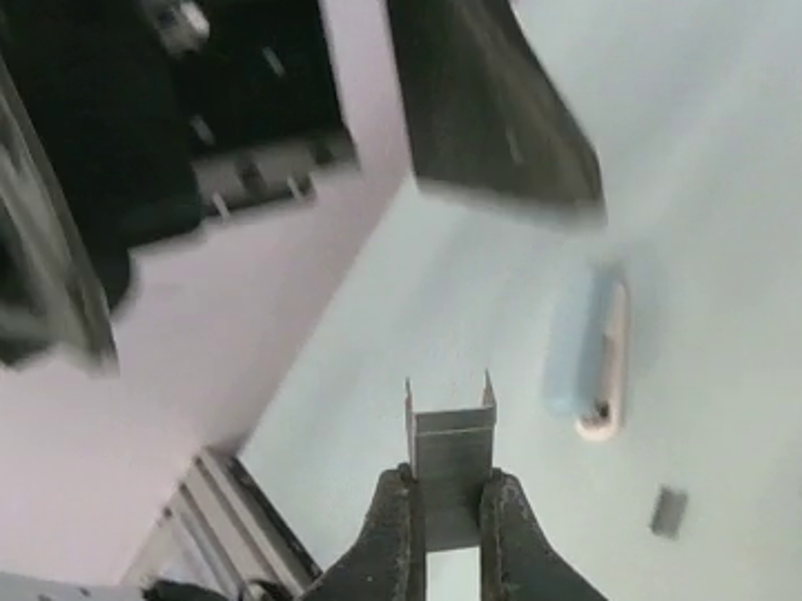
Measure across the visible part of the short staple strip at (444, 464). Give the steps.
Physical span ≈ 1.3 cm
Opposite edges: (411, 464), (491, 464)
Span in pixels = 491 − 411 = 80 px
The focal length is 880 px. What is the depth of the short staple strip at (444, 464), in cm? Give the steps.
Distance from the camera = focal length × physical span ÷ span in pixels = 880 × 1.3 ÷ 80 = 14.3 cm
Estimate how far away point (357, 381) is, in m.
0.730
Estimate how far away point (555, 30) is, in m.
0.730
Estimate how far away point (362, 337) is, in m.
0.754
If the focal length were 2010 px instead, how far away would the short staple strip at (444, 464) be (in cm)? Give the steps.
Distance from the camera = focal length × physical span ÷ span in pixels = 2010 × 1.3 ÷ 80 = 32.7 cm
